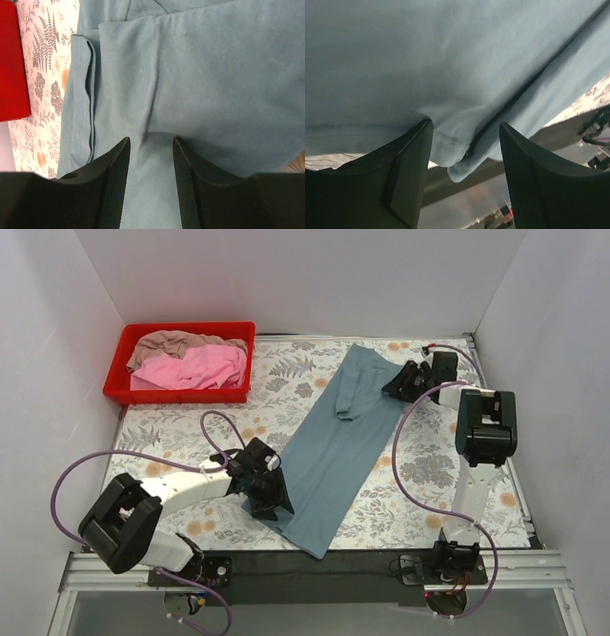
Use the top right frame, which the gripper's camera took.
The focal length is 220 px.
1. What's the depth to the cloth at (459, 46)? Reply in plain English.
It's about 12 centimetres away.
